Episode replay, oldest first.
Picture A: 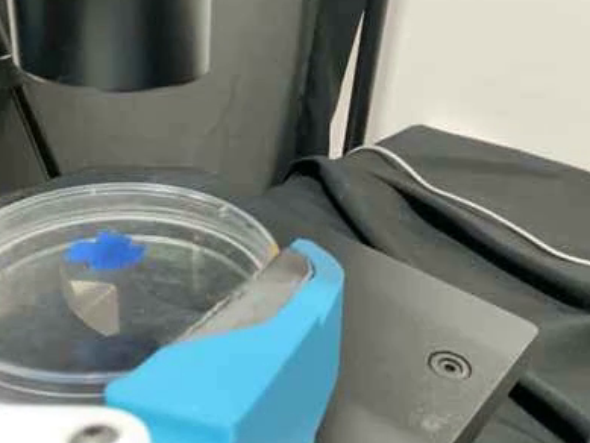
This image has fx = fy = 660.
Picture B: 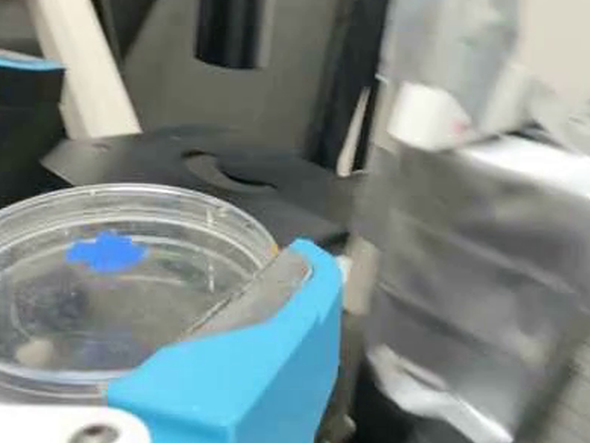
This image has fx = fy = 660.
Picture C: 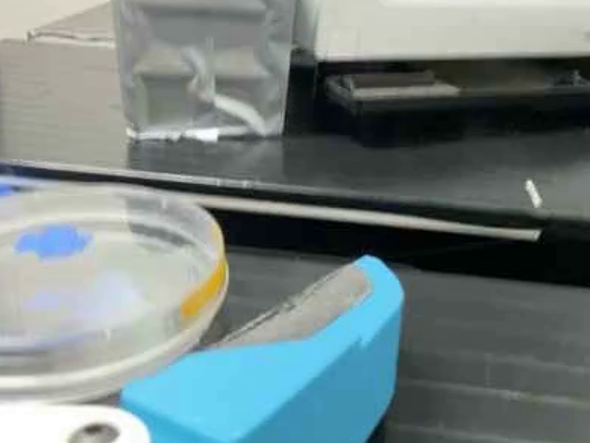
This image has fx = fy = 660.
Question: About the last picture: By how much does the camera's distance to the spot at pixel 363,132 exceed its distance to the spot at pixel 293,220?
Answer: 2.2 inches.

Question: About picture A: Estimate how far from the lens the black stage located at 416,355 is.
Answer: 7.7 inches.

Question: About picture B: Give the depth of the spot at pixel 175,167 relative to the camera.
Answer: 17.2 inches.

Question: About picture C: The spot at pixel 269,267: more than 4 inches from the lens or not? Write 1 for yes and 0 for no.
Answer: 1

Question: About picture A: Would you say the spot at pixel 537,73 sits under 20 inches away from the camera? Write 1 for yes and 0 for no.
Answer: 0

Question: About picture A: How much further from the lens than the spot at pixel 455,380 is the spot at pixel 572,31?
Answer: 23.8 inches.

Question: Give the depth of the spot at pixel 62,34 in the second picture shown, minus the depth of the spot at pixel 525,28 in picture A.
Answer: -12.7 inches.

